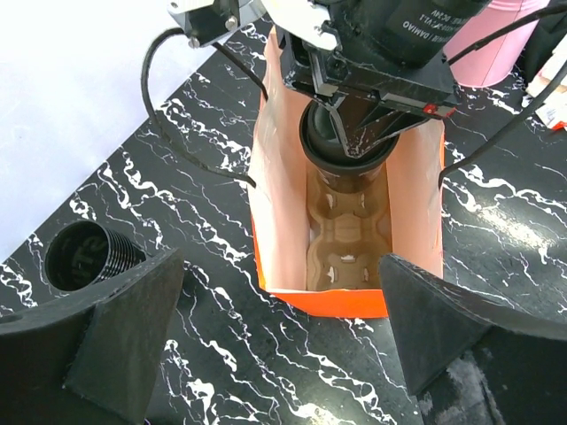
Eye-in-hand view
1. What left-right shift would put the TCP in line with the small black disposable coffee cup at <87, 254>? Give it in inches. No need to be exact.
Left 10 inches.
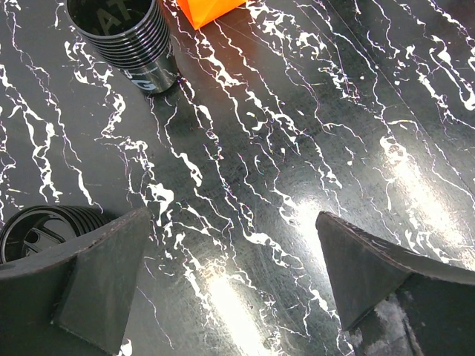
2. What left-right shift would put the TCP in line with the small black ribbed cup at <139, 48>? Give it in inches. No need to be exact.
Left 4 inches.
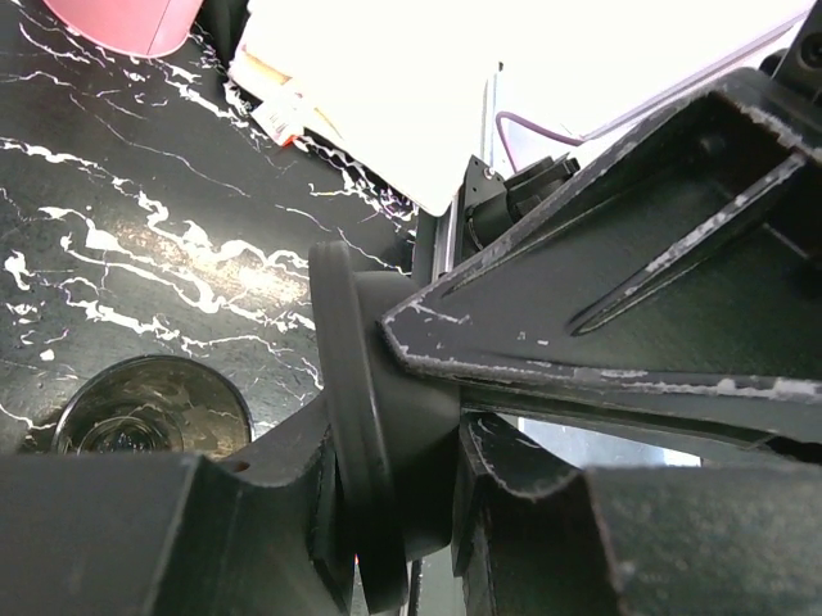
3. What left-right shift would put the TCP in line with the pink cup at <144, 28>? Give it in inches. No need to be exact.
Left 7 inches.
